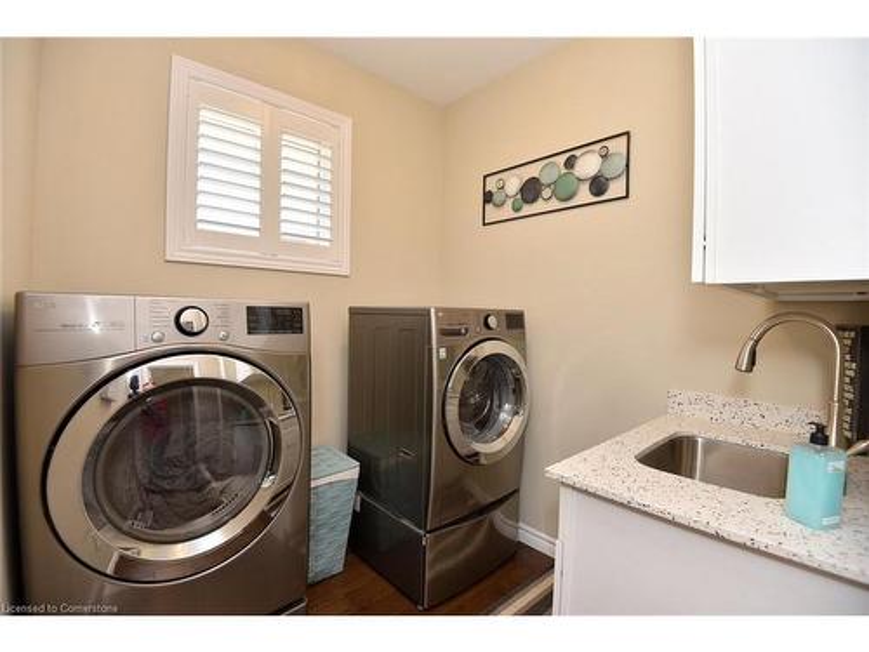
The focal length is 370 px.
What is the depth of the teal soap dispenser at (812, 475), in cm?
69.1
